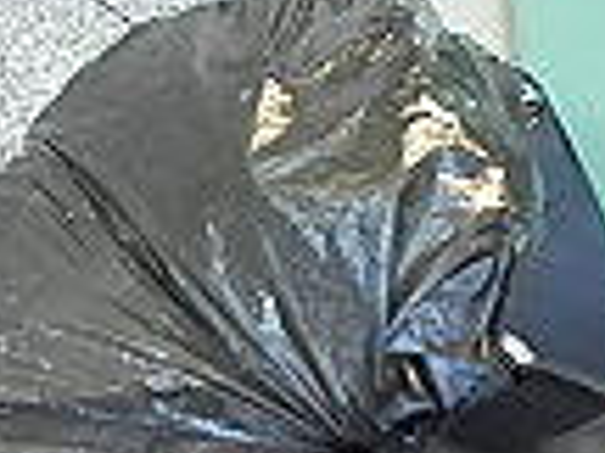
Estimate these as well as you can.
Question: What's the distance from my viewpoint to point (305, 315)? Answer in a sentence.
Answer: From the lens, point (305, 315) is about 12.8 centimetres away.

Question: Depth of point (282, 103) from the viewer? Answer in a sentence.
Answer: The distance between the lens and point (282, 103) is 15.5 centimetres.

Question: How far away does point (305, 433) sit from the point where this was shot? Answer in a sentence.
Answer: Point (305, 433) appears at a camera distance of 12.7 centimetres.

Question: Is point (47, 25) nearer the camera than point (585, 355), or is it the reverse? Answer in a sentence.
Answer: Out of point (47, 25) and point (585, 355), closest to the camera is point (585, 355).

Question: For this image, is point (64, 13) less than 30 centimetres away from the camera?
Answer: nope

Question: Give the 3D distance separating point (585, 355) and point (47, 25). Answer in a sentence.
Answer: The segment joining point (585, 355) and point (47, 25) has a length of 82.9 centimetres.

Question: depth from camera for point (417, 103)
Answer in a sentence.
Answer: The scene depth at point (417, 103) is 14.9 centimetres.

